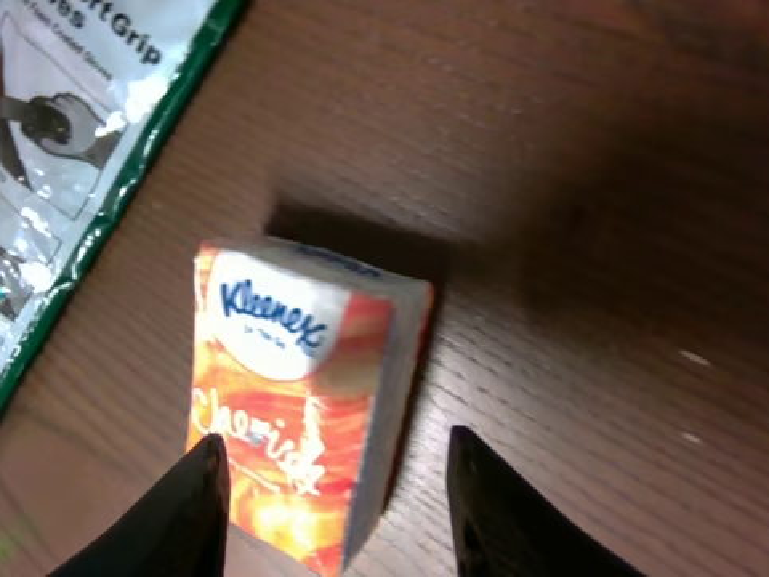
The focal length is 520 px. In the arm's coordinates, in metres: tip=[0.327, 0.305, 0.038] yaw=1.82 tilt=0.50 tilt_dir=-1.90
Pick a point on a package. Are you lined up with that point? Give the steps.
Package: at (311, 319)
Spot straight below the gripper: (363, 435)
Error right in the picture ≈ -0.010 m
Error up in the picture ≈ 0.026 m
Picture right, in the arm's axes = (cos(yaw), sin(yaw)) = (cos(1.82), sin(1.82)) = (-0.247, 0.969)
Picture up, in the arm's axes = (-sin(yaw), cos(yaw)) = (-0.969, -0.247)
Move = error right * picture right + error up * picture up = -0.010 * (-0.247, 0.969) + 0.026 * (-0.969, -0.247) = (-0.023, -0.016) m
New position = tip + move = (0.327, 0.305) + (-0.023, -0.016) = (0.304, 0.289) m
Distance to move = sqrt((-0.023)^2 + (-0.016)^2) = 0.028 m
Lined up (within 0.02 m)? 0.028 >= 0.02, so no
